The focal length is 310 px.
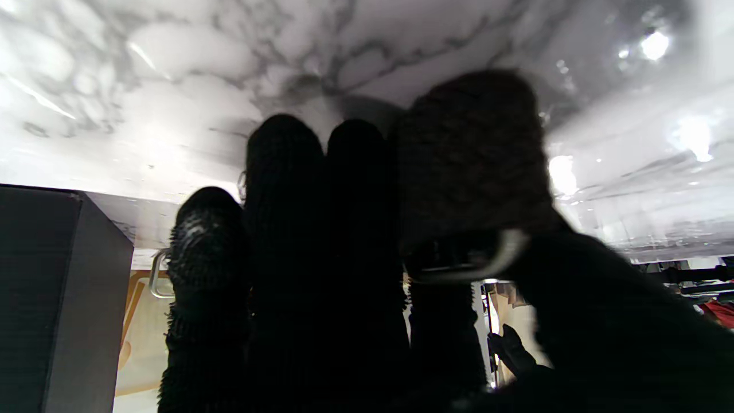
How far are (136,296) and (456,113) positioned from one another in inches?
24.97

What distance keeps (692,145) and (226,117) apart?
151 millimetres

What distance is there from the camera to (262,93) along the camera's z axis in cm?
7.1

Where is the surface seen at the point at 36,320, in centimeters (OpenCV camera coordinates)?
(-11.6, 4.0, 11.0)

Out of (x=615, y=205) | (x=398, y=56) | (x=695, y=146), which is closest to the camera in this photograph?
(x=398, y=56)

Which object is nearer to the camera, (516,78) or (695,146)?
(516,78)

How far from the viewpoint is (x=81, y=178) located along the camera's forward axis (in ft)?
0.369

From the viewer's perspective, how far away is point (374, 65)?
0.064m

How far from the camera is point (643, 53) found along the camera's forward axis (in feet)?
0.205

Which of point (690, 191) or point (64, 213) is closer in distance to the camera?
point (64, 213)

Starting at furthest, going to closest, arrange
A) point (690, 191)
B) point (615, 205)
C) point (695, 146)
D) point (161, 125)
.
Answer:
point (615, 205), point (690, 191), point (695, 146), point (161, 125)

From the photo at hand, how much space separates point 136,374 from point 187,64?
2.035 feet

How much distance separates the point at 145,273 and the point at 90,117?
579mm

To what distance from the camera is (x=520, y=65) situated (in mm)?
65

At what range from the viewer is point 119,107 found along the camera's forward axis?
7.4 cm

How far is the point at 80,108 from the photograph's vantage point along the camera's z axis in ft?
0.239

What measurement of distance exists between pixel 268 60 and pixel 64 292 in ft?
0.408

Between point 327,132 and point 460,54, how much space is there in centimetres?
4.0

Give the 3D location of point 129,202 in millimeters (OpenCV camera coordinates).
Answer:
(-104, -4, 141)

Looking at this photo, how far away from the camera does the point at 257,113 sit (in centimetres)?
7.8

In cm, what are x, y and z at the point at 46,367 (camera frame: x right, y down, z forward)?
(-11.1, 5.6, 10.8)

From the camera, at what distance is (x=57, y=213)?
12.0cm

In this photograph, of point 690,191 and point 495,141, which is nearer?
point 495,141
